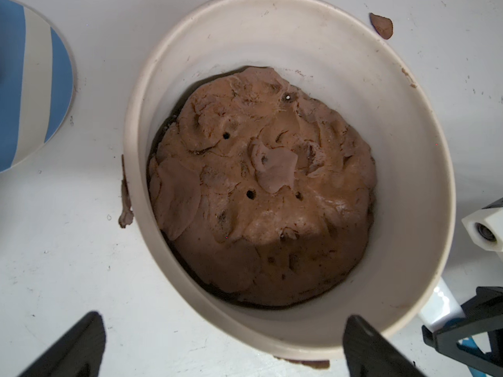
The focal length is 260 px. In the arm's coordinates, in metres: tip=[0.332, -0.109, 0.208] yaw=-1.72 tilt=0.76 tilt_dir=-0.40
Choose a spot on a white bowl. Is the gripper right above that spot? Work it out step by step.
White bowl: pixel (286, 31)
Where the gripper would land: (213, 309)
Offset right in the image ≈ 0.058 m
Offset up in the image ≈ 0.173 m
Image right, in the arm's axes = (cos(yaw), sin(yaw)) = (cos(-1.72), sin(-1.72)) = (-0.149, -0.989)
Image up, in the arm's axes = (-sin(yaw), cos(yaw)) = (0.989, -0.149)
Move = offset right × image right + offset up × image up = 0.058 × (-0.149, -0.989) + 0.173 × (0.989, -0.149) = (0.162, -0.083) m
Goal = tip + move = (0.332, -0.109) + (0.162, -0.083) = (0.494, -0.192) m
Distance to move = √(0.162² + (-0.083)²) = 0.182 m
Lined up (within 0.02 m)? 0.182 ≥ 0.02, so no
